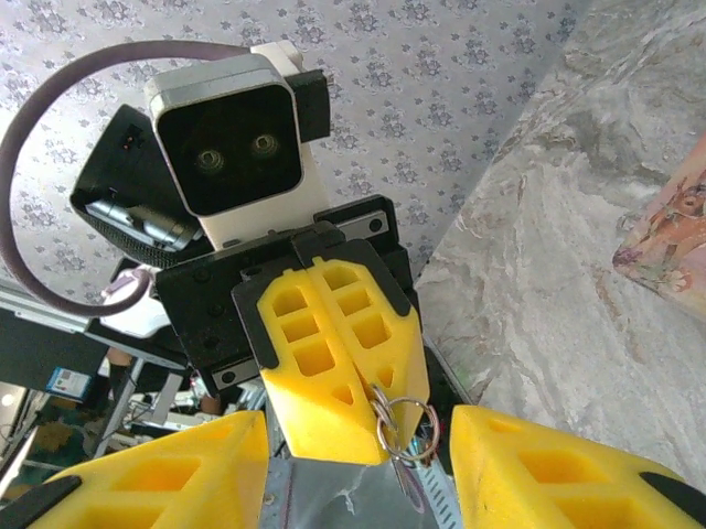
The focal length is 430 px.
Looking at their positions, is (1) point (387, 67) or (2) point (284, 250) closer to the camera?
(2) point (284, 250)

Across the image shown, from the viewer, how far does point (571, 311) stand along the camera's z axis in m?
0.47

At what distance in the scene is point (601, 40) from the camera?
0.60 m

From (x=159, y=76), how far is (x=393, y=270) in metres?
0.12

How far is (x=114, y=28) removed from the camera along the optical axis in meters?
0.62

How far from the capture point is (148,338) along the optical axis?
1.563 feet

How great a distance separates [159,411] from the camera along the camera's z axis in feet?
3.03

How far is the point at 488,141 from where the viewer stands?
79.4 centimetres

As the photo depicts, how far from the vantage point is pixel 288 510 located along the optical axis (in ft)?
2.70

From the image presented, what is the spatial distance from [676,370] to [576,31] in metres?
0.55

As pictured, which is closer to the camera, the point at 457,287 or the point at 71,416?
the point at 457,287

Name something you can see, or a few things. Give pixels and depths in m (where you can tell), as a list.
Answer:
- pink box (669,237): 0.316 m
- key ring (386,414)

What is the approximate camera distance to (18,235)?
69.9 cm

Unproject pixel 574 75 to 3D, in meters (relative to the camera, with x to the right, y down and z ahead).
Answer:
(0.322, -0.278, 0.625)

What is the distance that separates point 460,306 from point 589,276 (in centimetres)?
21.2

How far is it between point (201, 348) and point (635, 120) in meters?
0.54

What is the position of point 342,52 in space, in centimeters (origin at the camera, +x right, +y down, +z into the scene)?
(-1.9, -34.2, 68.8)

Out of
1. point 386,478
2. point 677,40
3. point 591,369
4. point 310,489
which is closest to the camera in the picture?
point 591,369
